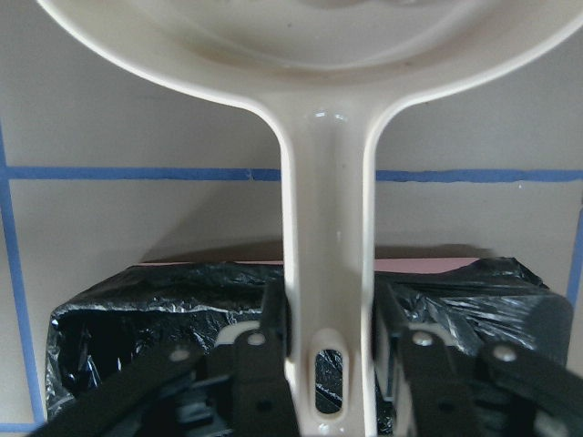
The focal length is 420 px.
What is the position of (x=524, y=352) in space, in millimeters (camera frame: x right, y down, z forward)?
(55, 33, 101)

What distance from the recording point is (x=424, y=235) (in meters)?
0.347

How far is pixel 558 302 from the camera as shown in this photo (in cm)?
29.1

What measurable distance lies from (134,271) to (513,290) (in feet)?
0.902

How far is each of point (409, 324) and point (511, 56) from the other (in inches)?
3.66

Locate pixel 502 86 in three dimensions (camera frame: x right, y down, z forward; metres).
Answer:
(0.164, -0.105, 0.334)

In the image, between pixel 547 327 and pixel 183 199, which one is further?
pixel 183 199

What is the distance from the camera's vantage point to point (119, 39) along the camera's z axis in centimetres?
14.2

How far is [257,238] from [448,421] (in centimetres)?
27.1

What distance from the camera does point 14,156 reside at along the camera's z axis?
33.1 cm

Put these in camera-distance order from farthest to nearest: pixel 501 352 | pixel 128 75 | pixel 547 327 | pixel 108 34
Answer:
pixel 128 75, pixel 547 327, pixel 108 34, pixel 501 352

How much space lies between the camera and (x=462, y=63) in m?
0.151

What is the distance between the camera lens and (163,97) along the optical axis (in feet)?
1.074

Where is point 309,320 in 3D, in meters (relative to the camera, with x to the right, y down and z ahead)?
(0.005, 0.036, 0.148)

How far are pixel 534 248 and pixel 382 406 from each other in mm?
256

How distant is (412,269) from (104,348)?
0.232 m

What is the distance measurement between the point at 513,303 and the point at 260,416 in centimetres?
25.8

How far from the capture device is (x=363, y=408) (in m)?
0.147

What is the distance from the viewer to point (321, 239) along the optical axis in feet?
0.482

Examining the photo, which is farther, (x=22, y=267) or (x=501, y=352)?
(x=22, y=267)

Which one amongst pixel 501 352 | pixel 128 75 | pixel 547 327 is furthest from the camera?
pixel 128 75

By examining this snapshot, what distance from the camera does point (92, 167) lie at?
1.095ft

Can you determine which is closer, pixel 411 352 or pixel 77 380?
pixel 411 352
